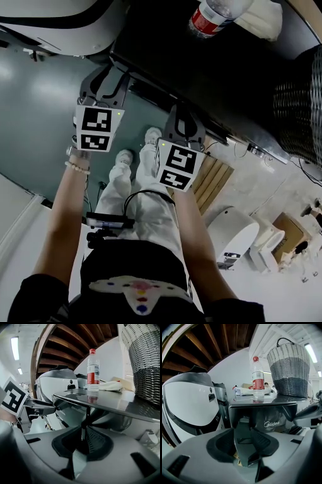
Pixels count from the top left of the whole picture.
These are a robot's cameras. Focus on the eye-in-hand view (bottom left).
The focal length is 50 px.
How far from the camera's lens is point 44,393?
476mm

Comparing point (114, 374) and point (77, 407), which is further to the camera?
point (114, 374)

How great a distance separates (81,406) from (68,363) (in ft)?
5.949

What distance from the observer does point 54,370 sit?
41.3cm

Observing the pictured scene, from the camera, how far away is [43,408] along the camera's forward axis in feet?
0.428

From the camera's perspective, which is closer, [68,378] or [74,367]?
[68,378]

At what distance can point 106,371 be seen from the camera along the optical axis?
41.17 inches

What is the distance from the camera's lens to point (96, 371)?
178 millimetres

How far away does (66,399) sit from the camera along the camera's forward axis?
130 mm

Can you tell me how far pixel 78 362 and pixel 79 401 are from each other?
1852 millimetres

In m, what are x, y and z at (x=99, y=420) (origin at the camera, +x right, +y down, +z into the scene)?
(0.042, 0.036, 0.093)

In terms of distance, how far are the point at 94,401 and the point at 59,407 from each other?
0.116 meters

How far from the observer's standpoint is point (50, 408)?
15.8 centimetres

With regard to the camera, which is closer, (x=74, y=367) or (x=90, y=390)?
(x=90, y=390)

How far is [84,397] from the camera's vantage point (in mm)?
125

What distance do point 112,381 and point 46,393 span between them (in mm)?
621

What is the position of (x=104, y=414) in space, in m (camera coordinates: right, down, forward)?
(0.047, 0.020, 0.085)
